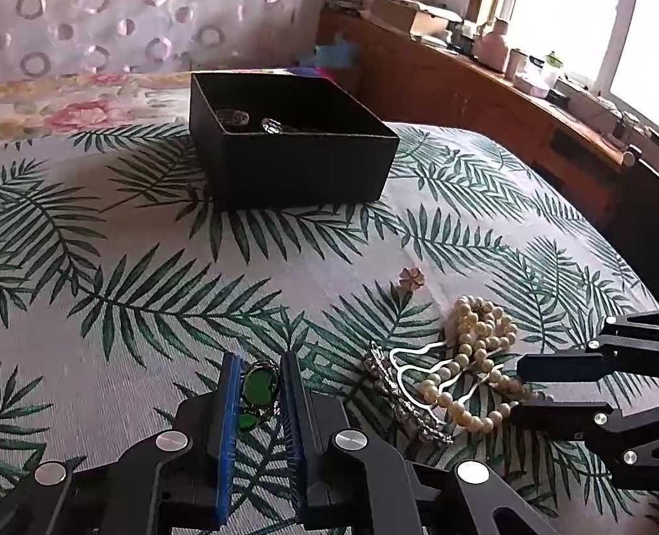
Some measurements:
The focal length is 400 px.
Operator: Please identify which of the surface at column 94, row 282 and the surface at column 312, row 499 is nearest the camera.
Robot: The surface at column 312, row 499.
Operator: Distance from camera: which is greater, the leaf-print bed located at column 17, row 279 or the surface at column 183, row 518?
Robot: The leaf-print bed located at column 17, row 279.
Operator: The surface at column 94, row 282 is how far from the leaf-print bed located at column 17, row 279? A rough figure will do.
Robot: 5 cm.
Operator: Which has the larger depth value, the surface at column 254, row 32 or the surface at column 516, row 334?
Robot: The surface at column 254, row 32.
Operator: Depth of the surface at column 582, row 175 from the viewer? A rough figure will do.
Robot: 113 cm.
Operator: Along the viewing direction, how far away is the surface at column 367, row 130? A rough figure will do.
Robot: 30 cm.
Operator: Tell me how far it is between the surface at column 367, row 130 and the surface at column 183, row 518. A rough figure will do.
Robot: 29 cm.
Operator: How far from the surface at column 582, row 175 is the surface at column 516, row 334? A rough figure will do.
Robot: 122 cm.
